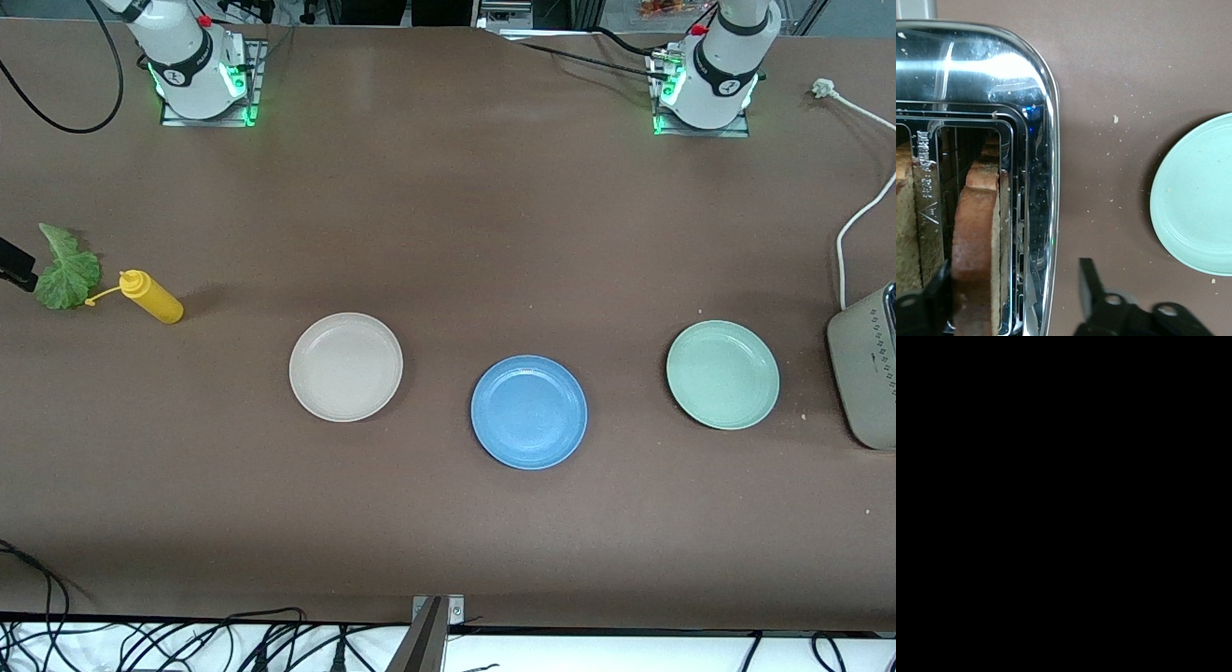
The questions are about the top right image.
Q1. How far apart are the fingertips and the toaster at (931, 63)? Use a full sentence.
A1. Right now, the toaster at (931, 63) is 12.3 centimeters from the gripper tips.

